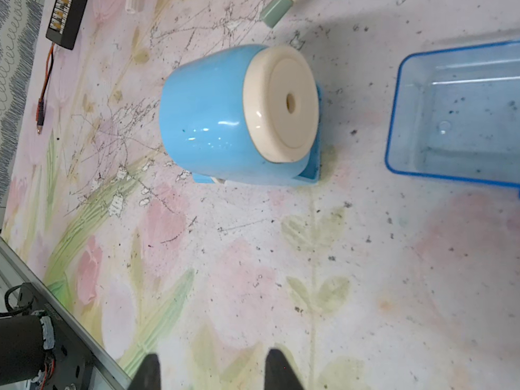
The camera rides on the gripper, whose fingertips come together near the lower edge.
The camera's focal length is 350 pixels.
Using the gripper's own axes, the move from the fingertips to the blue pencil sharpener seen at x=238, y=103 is 1 cm to the right, 4 cm up and 8 cm forward.
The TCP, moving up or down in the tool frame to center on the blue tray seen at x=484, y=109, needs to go 4 cm up.
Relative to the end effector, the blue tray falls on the right.
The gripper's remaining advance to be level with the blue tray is 9 cm.
